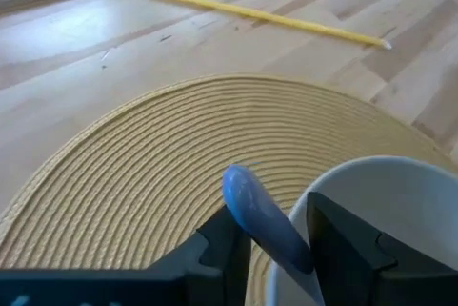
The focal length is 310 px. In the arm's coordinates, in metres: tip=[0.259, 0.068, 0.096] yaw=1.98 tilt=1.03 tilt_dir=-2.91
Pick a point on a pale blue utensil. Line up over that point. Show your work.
Pale blue utensil: at (258, 214)
Spot straight below the gripper: (222, 289)
Error right in the image ~ -0.017 m (measured parallel to the ground, though from here the point appears right of the landing spot)
Error up in the image ~ -0.018 m (measured parallel to the ground, though from here the point appears above the landing spot)
Image right, in the arm's axes = (cos(yaw), sin(yaw)) = (cos(1.98), sin(1.98)) = (-0.398, 0.917)
Image up, in the arm's axes = (-sin(yaw), cos(yaw)) = (-0.917, -0.398)
Move = error right * image right + error up * image up = -0.017 * (-0.398, 0.917) + (-0.018) * (-0.917, -0.398) = (0.023, -0.008) m
Target = tip + move = (0.259, 0.068) + (0.023, -0.008) = (0.282, 0.060) m
Distance to move = sqrt(0.023**2 + (-0.008)**2) = 0.024 m
Lined up to begin with (within 0.02 m)? 0.024 >= 0.02, so no
